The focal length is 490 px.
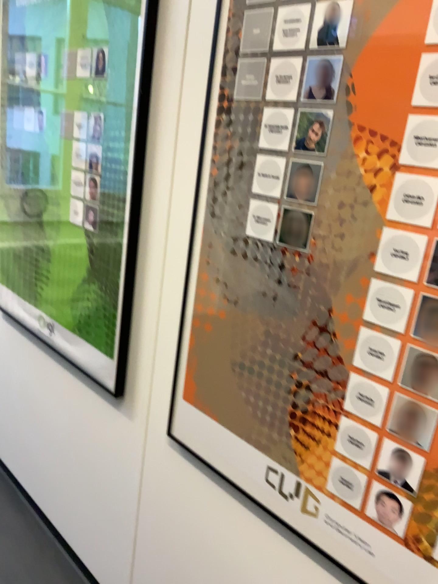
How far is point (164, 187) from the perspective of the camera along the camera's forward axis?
123cm

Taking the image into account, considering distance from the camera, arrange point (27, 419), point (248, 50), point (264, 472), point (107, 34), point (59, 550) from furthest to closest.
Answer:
point (27, 419) > point (59, 550) > point (107, 34) > point (264, 472) > point (248, 50)

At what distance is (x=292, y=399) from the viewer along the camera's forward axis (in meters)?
0.98

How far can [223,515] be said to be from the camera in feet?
3.96

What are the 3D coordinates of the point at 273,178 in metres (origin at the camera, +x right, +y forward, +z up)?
(0.11, 0.96, 0.21)

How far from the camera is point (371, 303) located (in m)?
0.84

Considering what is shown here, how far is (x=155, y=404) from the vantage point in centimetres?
135

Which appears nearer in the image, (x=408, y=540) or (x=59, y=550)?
(x=408, y=540)

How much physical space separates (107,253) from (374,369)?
2.78ft

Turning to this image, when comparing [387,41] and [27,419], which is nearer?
[387,41]

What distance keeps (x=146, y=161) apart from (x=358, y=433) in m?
0.83

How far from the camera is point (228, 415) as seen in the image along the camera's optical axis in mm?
1125

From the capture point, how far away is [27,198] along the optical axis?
1741 mm

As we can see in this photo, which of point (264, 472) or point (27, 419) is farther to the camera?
point (27, 419)

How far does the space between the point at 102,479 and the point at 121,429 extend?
0.25 metres

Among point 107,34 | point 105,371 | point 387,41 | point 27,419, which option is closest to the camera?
point 387,41

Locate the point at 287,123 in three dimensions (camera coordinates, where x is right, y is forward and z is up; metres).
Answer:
(0.13, 0.93, 0.31)

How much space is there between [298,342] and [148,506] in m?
0.80

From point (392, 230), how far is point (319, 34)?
14.7 inches

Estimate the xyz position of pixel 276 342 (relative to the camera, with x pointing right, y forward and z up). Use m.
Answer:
(0.12, 1.00, -0.12)

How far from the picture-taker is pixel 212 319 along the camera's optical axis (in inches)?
44.4

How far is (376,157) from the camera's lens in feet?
2.64

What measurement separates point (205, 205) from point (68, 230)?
2.06 feet
